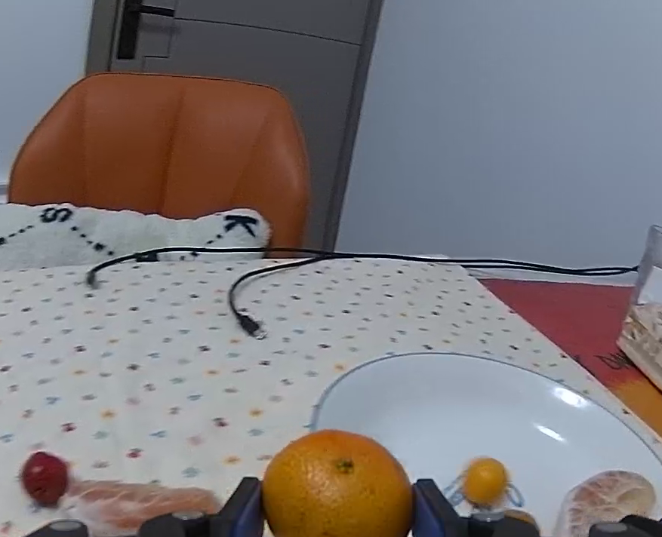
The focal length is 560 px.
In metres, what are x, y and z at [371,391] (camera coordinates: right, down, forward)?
(0.023, 0.070, 0.314)

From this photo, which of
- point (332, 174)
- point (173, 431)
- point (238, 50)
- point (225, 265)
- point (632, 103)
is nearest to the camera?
point (173, 431)

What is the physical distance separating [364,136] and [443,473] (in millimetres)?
1642

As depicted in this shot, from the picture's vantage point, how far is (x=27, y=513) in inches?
8.53

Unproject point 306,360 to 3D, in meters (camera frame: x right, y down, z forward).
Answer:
(-0.017, 0.064, 0.393)

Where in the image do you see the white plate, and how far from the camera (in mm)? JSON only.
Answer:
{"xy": [444, 382], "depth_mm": 342}

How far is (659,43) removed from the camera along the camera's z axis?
853mm

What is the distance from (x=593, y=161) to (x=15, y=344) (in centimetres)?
103.3

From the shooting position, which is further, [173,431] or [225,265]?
[225,265]

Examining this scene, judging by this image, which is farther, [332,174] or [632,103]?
[332,174]

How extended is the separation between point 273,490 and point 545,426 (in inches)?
9.82

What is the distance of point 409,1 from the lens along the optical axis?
1586 millimetres

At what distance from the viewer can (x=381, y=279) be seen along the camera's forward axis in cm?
56.9

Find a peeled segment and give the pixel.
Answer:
(143,504)

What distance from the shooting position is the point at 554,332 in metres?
0.532

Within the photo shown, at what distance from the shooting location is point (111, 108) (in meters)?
0.840

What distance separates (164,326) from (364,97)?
157.0 centimetres

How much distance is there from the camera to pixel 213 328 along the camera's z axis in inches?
16.38

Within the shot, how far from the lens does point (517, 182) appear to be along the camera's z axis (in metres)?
1.215
